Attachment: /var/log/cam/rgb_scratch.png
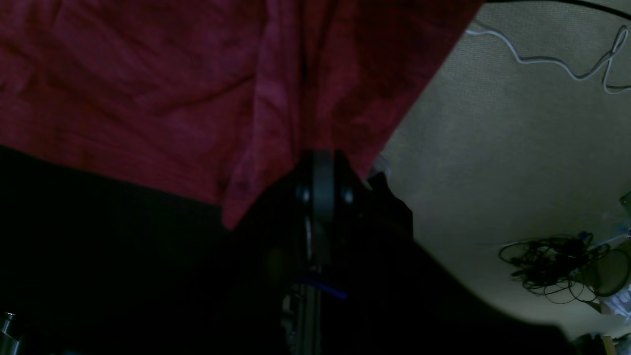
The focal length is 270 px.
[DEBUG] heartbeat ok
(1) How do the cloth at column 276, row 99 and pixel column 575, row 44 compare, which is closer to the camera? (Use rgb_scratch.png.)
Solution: cloth at column 276, row 99
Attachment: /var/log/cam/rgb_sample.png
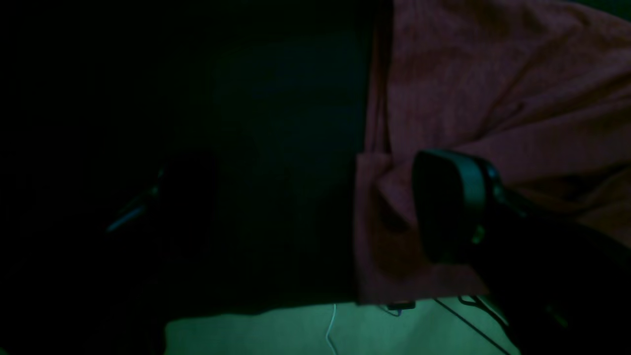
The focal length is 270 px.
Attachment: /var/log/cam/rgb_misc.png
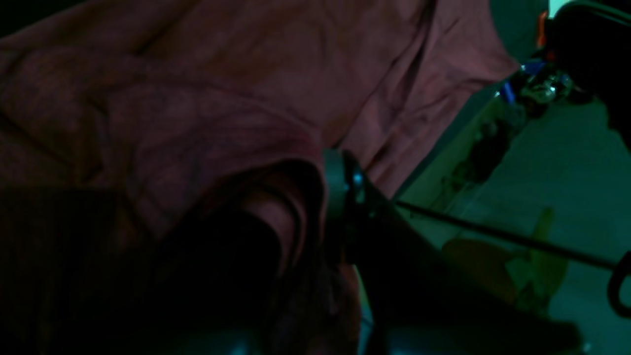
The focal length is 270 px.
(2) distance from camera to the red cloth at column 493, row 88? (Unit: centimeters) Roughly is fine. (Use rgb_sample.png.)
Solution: 18
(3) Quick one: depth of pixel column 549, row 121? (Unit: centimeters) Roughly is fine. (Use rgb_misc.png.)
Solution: 354
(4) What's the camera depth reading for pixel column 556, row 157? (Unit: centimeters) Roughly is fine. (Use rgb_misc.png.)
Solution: 295
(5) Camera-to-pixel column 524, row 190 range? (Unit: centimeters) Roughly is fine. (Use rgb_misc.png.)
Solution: 268
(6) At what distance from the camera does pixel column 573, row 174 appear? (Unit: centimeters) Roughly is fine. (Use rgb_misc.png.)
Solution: 266
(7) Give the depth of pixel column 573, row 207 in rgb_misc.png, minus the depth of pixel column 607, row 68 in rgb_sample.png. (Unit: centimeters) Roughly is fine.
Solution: 217
